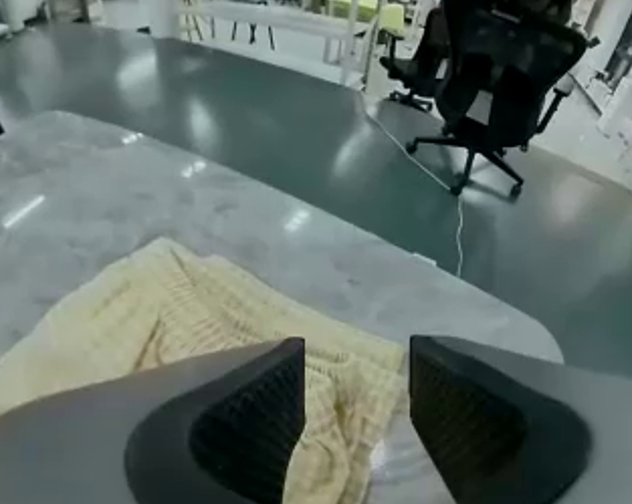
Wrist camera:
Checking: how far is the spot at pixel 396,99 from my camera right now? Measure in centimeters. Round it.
About 237 cm from the camera.
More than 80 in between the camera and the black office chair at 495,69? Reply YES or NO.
NO
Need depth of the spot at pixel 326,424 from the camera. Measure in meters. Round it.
Roughly 0.16 m from the viewpoint.
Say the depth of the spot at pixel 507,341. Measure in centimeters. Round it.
The depth is 20 cm.
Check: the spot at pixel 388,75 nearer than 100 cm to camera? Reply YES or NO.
NO
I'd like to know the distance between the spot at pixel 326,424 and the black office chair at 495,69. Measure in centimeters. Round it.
The distance is about 122 cm.
